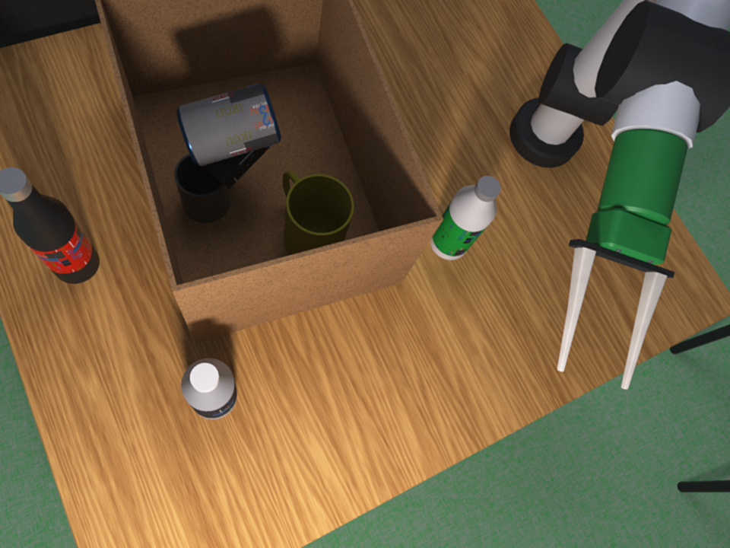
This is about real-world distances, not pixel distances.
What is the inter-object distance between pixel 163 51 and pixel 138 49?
3.4 cm

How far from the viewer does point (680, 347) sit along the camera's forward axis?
5.653 ft

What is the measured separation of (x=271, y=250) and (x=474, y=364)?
1.083ft

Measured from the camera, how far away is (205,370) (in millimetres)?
661

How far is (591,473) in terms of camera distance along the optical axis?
1607 millimetres

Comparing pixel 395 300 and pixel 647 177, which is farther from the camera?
pixel 395 300

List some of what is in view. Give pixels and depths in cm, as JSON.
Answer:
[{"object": "mug", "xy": [315, 211], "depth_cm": 89.0}]

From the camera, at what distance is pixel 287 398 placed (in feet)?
2.636

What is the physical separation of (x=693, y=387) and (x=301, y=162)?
4.613 feet

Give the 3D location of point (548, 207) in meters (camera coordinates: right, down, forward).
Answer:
(0.292, -0.106, 0.968)

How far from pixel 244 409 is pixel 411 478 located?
23.6 cm

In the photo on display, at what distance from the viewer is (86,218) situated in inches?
33.23

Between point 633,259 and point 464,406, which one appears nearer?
point 633,259

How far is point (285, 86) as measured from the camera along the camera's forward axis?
96.4cm

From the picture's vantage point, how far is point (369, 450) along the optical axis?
79.7 cm

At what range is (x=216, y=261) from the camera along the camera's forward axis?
849mm

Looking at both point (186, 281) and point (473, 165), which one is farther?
point (473, 165)

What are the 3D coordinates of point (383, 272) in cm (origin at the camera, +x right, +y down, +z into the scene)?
(2.4, -0.2, 79.7)
